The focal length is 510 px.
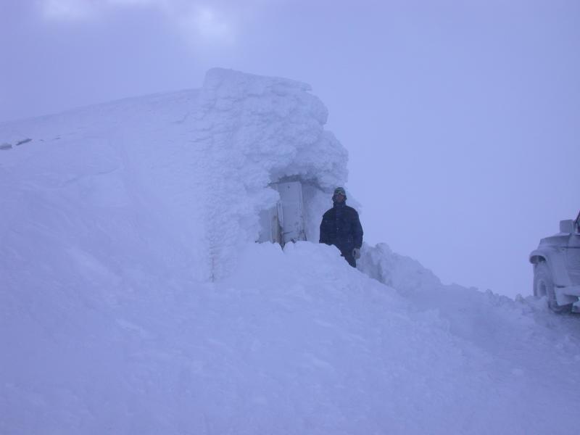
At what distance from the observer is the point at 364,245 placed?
946cm

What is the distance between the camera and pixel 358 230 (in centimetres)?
736

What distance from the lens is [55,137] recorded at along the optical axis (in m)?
8.18

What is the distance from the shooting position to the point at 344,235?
24.1ft

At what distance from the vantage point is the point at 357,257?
7.46 meters

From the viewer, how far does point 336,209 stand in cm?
745

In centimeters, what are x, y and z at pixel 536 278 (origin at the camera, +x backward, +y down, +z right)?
(-900, 108, 439)

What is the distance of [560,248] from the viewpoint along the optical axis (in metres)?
7.95

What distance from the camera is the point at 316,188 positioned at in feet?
29.7

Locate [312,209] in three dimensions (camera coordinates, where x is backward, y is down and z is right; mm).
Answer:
(-9016, -148, 406)

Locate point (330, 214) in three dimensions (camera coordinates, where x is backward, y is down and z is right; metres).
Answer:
(-7.45, -0.04, 0.59)

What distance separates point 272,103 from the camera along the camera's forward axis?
7047 millimetres

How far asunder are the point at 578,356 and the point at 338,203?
3563 mm

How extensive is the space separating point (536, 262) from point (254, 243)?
5443 mm

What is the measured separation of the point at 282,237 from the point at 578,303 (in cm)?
541

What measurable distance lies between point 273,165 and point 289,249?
4.78ft
